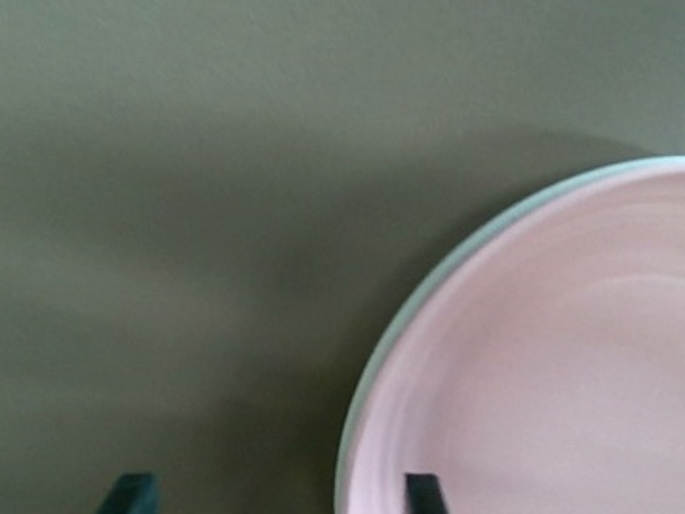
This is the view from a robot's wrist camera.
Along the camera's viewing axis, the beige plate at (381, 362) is 21.4 cm out.
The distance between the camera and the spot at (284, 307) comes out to 22.3 cm.
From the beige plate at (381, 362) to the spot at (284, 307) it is 3.4 cm.
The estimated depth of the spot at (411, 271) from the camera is 22.8 cm.
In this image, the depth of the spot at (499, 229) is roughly 21.2 cm.
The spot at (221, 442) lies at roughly 23.1 cm from the camera.
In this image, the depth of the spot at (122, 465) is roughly 22.7 cm.
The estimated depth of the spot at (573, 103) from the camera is 22.5 cm.
